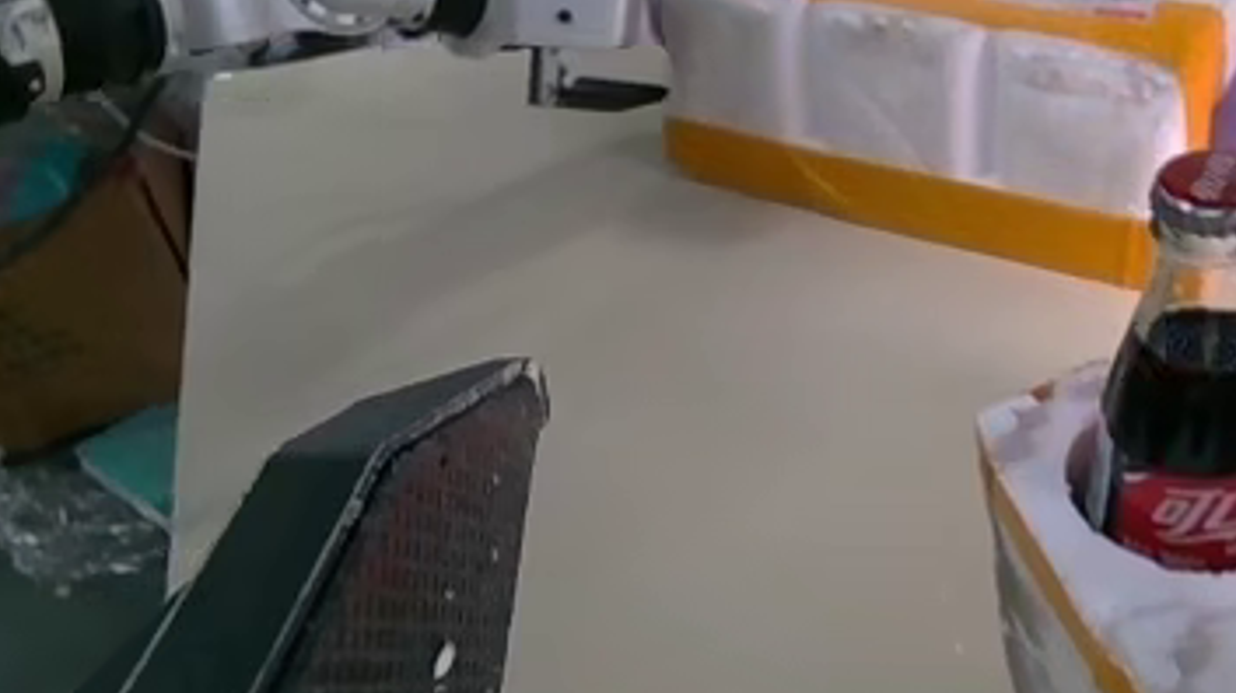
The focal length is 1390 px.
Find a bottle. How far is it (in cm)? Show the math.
Location: (1185, 474)
Edges: (1177, 159), (1191, 569)
Apparent size = sqrt((1191 - 1177)^2 + (569 - 159)^2) = 410 px
True size: about 9.7 cm
Depth = focal length * true size / apparent size = 1390 * 9.7 / 410 = 32.9 cm
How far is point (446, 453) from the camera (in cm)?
8.1
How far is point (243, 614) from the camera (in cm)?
6.4
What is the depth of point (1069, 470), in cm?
35.8
